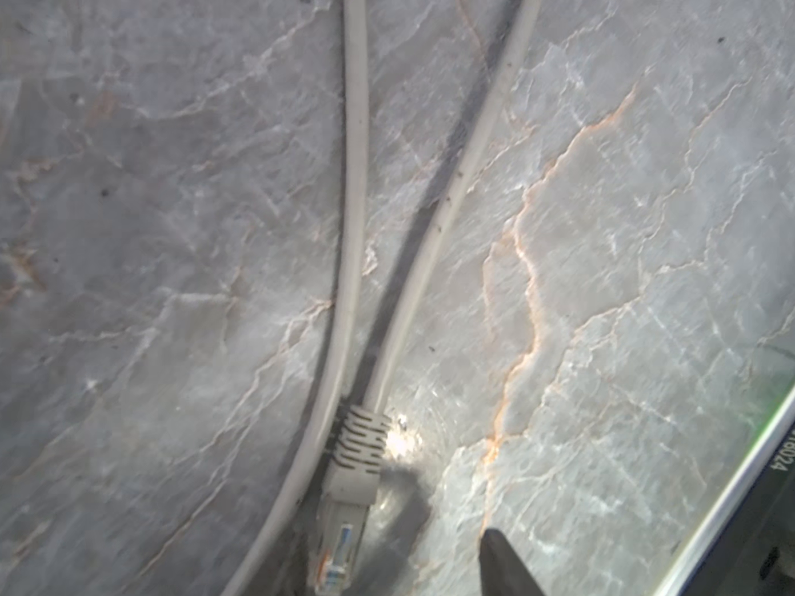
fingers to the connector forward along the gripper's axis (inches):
0.5
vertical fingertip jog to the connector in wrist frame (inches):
up 0.5
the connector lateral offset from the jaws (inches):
left 0.3
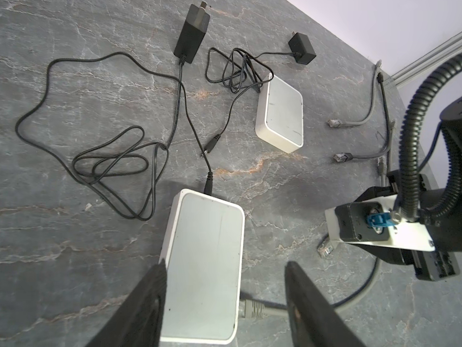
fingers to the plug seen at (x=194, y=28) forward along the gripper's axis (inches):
8.5
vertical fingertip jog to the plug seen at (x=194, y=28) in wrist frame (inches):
up 3.9
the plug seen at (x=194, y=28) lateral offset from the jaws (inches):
left 1.0
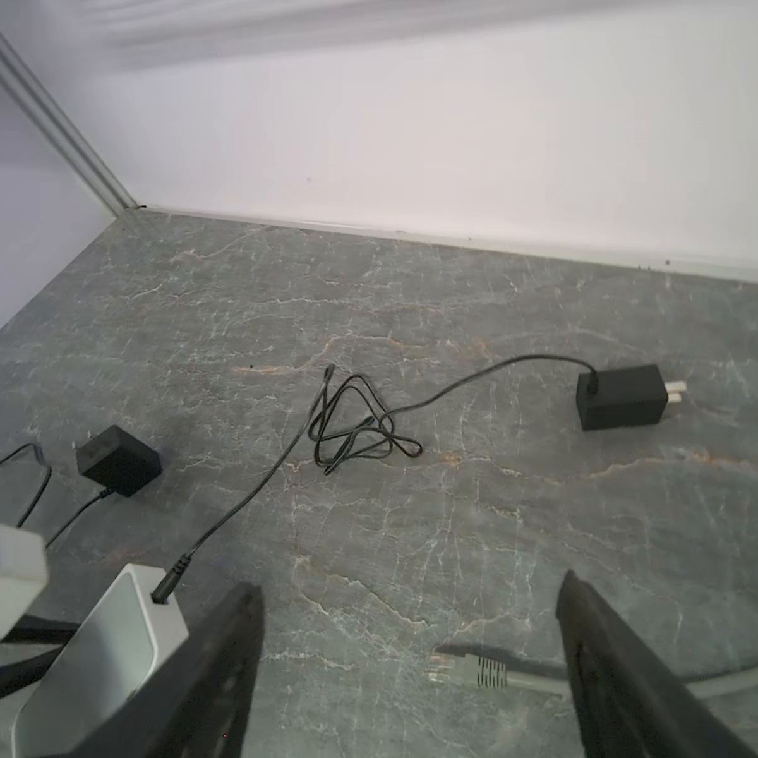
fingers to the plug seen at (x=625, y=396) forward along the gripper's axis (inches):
6.6
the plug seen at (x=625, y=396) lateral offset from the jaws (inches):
right 5.4
